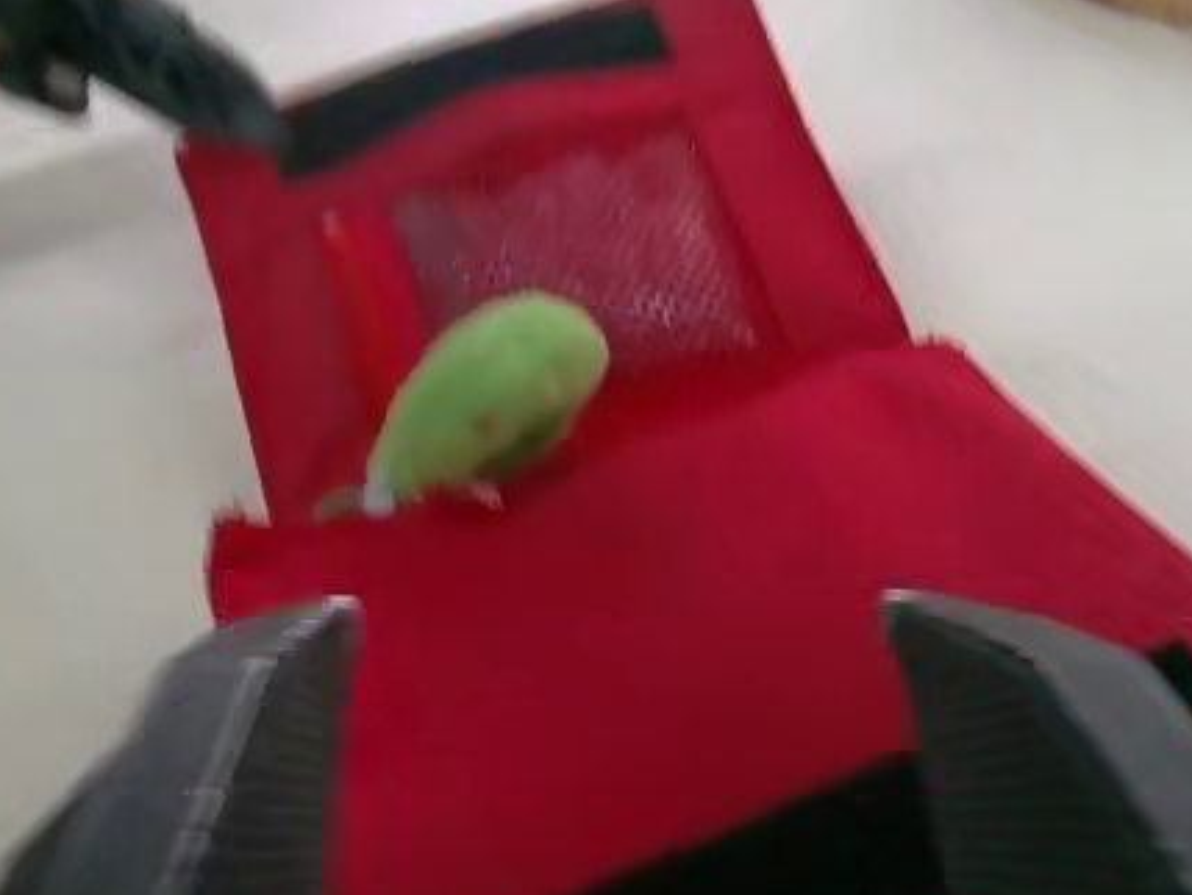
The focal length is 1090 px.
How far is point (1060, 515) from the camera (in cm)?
20.2
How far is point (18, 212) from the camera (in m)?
0.397
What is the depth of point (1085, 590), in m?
0.190
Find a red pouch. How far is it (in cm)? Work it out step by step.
Location: (615, 157)
Edge pixels: (230, 347), (813, 146)
Span in pixels = √((813 − 230)² + (347 − 146)²) = 617 px
True span ≈ 17.7 cm
Distance = focal length × true span ÷ span in pixels = 1090 × 17.7 ÷ 617 = 31.3 cm
